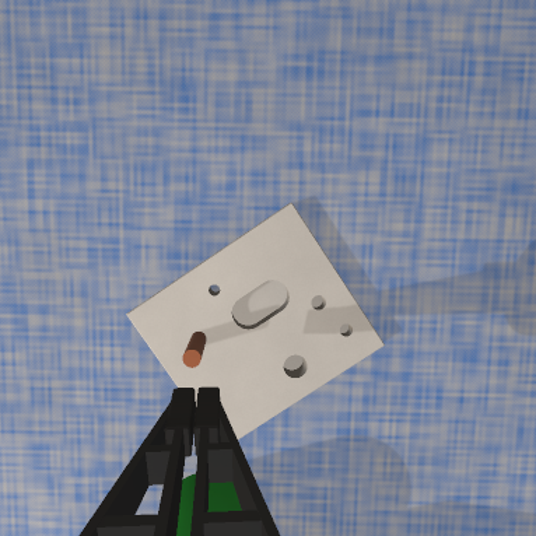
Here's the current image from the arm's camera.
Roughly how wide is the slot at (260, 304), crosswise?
0.6 inches
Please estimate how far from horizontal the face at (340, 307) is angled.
0 degrees
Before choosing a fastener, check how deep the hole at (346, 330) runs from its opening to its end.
0.2 inches
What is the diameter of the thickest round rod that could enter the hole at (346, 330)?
0.2 inches
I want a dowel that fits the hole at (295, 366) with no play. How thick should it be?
0.4 inches
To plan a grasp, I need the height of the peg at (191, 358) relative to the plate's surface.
1.1 inches
